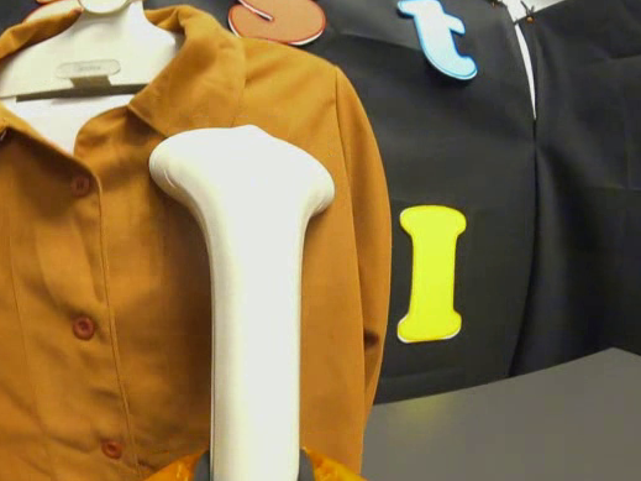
checking depth order, pixel (502, 202) or pixel (348, 450) nearer the camera?
Pixel (348, 450)
Which is farther from the spot the photo was taken from, pixel (489, 99) or pixel (155, 278)?
Pixel (489, 99)
Which sits in front relative to the camera, pixel (523, 56) or pixel (582, 354)?
Pixel (582, 354)
please estimate depth for pixel (246, 444)
10.2 centimetres
